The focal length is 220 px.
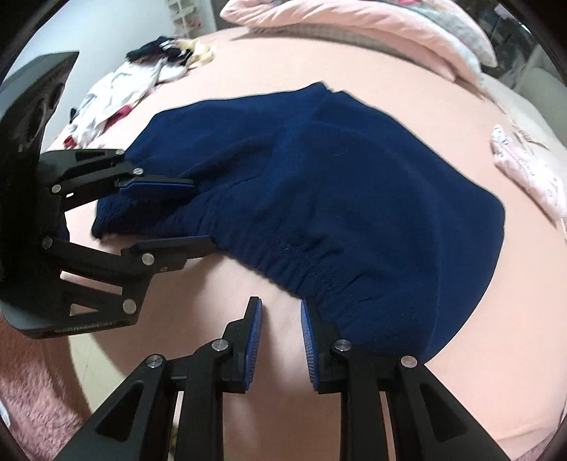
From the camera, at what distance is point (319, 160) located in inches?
5.59

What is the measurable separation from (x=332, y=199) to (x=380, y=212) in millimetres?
32

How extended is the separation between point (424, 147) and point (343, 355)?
186 mm

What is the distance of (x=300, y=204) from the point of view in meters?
0.130

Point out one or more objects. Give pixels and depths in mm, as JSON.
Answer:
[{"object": "navy garment", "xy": [319, 184], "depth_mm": 136}]

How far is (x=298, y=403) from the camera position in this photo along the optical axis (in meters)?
0.090

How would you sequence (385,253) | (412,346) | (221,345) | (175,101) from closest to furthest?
(221,345) → (412,346) → (385,253) → (175,101)

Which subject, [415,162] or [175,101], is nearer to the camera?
[415,162]

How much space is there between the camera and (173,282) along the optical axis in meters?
0.124

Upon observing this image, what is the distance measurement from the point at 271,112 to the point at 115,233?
17.5 centimetres

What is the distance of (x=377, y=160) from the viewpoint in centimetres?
14.1

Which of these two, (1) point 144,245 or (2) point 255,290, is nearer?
(1) point 144,245

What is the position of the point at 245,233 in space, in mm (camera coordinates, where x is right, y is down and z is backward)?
(-22, -7, -129)

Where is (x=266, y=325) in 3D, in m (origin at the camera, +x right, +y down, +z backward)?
(-0.008, 0.043, -0.111)

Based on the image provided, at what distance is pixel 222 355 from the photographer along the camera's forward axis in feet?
0.222

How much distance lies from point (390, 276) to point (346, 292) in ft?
0.093

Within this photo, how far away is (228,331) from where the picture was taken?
0.083m

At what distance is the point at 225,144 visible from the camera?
153 mm
